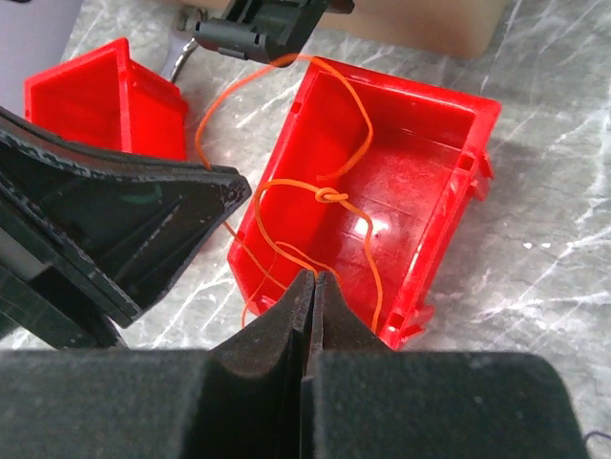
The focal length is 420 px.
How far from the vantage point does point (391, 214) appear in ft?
0.98

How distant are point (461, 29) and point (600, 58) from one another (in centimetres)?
9.4

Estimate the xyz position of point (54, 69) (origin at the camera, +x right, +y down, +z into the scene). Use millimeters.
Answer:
(-219, -140, 374)

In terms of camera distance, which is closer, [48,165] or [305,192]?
[48,165]

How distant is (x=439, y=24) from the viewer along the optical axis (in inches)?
9.66

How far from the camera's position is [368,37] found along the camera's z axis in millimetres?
322

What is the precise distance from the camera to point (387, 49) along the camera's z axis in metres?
0.32

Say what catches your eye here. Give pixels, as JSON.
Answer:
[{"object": "small knot", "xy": [328, 196]}]

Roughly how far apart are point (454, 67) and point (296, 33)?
5.95 inches

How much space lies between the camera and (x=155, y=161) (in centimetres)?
18.4

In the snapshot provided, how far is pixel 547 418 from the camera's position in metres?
0.03

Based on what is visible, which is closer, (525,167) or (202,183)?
(202,183)

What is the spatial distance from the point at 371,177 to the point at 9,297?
0.24 metres

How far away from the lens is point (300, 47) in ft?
0.66

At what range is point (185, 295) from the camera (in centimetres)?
38.7

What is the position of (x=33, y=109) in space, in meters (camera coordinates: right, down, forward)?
(-0.240, -0.106, 0.379)

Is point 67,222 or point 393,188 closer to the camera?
point 67,222
